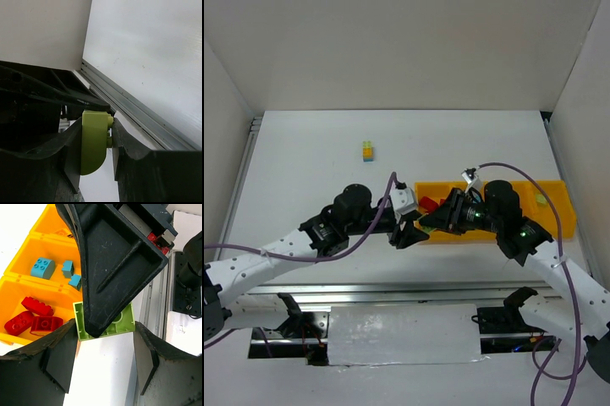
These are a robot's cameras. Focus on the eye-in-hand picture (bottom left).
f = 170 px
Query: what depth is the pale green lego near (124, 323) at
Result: around 13.5 cm
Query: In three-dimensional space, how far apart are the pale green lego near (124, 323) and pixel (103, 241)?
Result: around 6.5 cm
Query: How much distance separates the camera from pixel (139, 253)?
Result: around 12.2 cm
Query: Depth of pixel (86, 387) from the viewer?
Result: around 32.5 cm
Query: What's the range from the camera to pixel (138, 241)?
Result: around 11.2 cm
